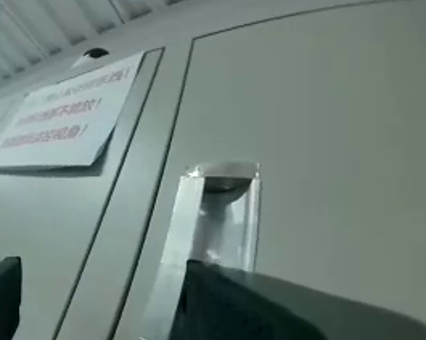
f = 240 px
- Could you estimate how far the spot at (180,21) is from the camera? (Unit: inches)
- The spot at (180,21) sits about 42.2 in away.
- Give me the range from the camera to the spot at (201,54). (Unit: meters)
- I'd estimate 0.217 m.
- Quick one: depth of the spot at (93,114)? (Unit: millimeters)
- Looks like 207 mm.
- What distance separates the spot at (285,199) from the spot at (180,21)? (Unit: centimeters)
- They're about 119.9 cm apart.
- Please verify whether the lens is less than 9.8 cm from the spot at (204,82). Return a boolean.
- false
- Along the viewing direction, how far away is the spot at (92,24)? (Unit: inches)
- The depth is 48.2 in.
